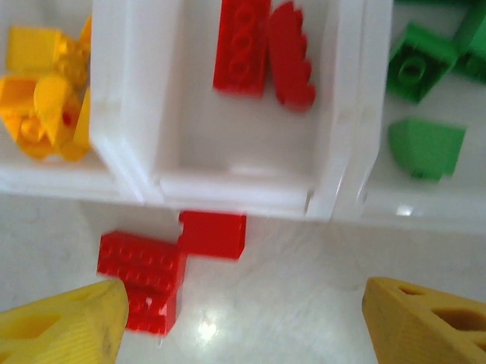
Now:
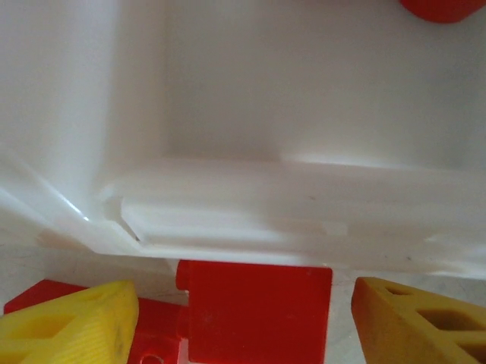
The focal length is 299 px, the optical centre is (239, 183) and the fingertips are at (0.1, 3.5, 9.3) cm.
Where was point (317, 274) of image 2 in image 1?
[237, 218]
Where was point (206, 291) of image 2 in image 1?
[190, 224]
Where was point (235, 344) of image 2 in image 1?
[202, 249]
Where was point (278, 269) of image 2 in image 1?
[223, 215]
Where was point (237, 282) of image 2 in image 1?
[203, 220]
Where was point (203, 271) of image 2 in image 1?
[189, 215]
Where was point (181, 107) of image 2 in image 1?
[186, 145]
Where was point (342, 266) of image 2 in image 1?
[251, 214]
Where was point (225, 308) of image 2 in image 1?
[198, 232]
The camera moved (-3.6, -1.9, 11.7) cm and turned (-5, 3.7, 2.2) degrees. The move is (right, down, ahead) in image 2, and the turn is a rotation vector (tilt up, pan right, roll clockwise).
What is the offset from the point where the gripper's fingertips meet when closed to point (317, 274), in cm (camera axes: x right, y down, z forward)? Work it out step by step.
Match in image 1: (237, 218)
Lens distortion: small
Corrected for the turn = (237, 218) rotated by (5, -3.7, -2.2) degrees = (219, 192)
Shift in x = 219 - 317 = -98 px
Pixels from centre = 219 - 239 = -20 px
Depth = (focal length × move right - pixels from centre × move ahead) / shift = (299 × (-3.6) - (-20) × 11.7) / (-98) = (-1076.4 - (-234)) / (-98) = -842.4 / (-98) = 8.6 cm
Right of the camera = (x - centre x) × depth / focal length = (317 - 239) × 8.6 / 299 = 2.2 cm
Down from the camera = (y - centre y) × depth / focal length = (274 - 183) × 8.6 / 299 = 2.6 cm
From the fingertips = (right, down, depth) - fingertips = (2.2, 2.6, 8.6) - (0.1, 3.5, 9.3) = (2.1, -0.9, -0.7) cm
Between the fingers? maybe
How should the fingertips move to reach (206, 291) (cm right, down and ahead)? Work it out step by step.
Match in image 1: (190, 224)
Lens distortion: small
Corrected for the turn = (190, 224) rotated by (5, -3.7, -2.2) degrees = (172, 200)
Shift in y = 200 - 291 = -91 px
Pixels from centre = 200 - 183 = 17 px
Depth = (focal length × move down - pixels from centre × move ahead) / shift = (299 × (-1.9) - 17 × 11.7) / (-91) = (-568.1 - 198.9) / (-91) = -767 / (-91) = 8.4 cm
Right of the camera = (x - centre x) × depth / focal length = (206 - 239) × 8.4 / 299 = -0.9 cm
Down from the camera = (y - centre y) × depth / focal length = (291 - 183) × 8.4 / 299 = 3.0 cm
From the fingertips = (right, down, depth) - fingertips = (-0.9, 3.0, 8.4) - (0.1, 3.5, 9.3) = (-1.0, -0.5, -0.9) cm
Between the fingers? yes
